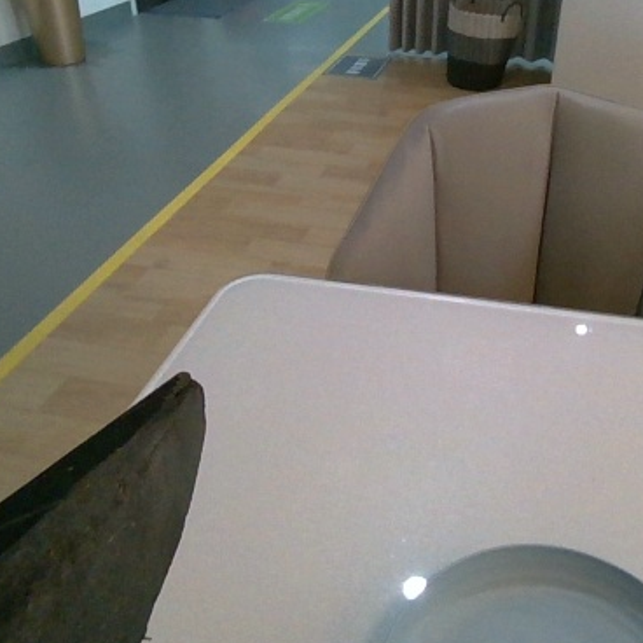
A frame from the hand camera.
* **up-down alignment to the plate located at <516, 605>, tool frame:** down by 34cm
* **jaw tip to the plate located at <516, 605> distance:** 39cm
